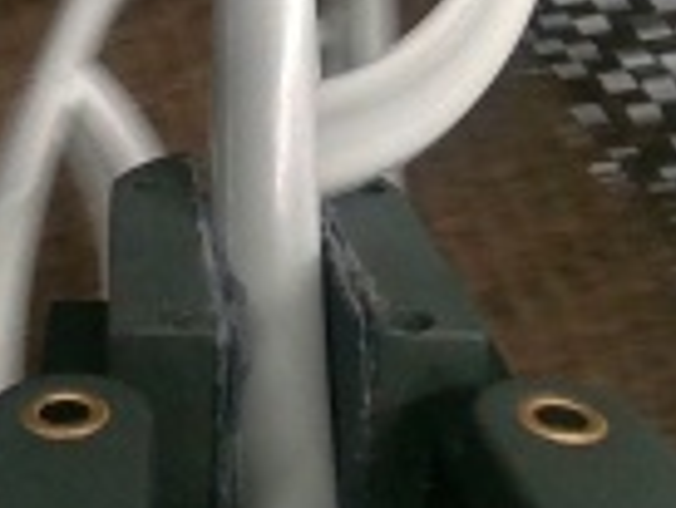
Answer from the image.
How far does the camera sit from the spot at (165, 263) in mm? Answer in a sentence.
The camera is 89 millimeters from the spot at (165, 263).
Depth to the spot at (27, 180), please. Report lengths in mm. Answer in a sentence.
Its depth is about 238 millimeters.
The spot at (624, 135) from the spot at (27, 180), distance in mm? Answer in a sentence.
I get 179 millimeters.
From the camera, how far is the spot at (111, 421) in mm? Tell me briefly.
Around 72 millimeters.
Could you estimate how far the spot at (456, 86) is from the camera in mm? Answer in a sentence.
I'd say 110 millimeters.
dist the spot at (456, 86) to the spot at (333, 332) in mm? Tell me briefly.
33 millimeters or so.
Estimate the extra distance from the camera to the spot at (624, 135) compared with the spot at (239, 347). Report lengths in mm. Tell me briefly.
Looks like 238 millimeters.
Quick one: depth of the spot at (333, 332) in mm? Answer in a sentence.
I'd estimate 91 millimeters.
